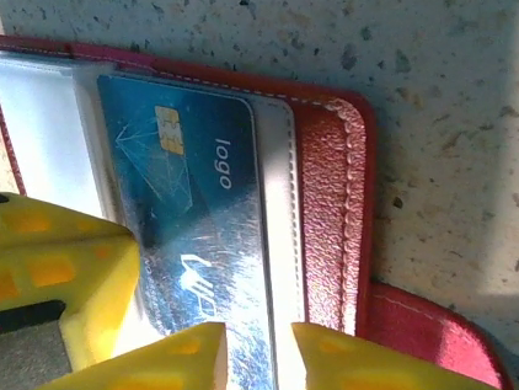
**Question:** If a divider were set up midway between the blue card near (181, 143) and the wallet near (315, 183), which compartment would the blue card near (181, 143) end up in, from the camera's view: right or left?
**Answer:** Left.

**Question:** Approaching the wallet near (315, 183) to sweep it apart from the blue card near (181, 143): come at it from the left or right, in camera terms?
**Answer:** Left.

